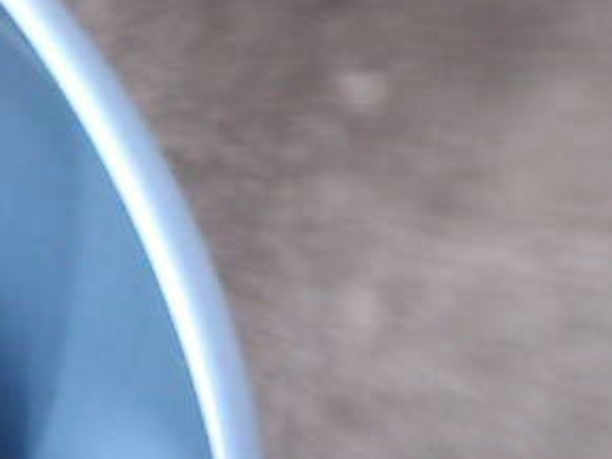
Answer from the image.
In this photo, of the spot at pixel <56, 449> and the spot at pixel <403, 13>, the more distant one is the spot at pixel <403, 13>.
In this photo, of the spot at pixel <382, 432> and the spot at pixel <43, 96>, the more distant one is the spot at pixel <382, 432>.
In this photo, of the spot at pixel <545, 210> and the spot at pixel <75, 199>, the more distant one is the spot at pixel <545, 210>.
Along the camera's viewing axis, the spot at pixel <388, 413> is 180 mm out.
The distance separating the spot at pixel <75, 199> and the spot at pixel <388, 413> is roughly 75 mm.
